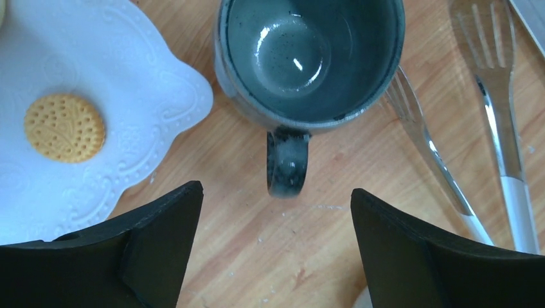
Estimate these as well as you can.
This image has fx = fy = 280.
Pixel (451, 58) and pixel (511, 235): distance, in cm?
around 17.2 cm

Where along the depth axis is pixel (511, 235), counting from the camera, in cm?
around 24.8 cm

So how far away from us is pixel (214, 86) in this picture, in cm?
around 19.9 cm

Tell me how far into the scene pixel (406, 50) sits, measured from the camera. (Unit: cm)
around 20.4 cm

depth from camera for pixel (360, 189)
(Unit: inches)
around 5.5 in

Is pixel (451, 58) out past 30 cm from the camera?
no

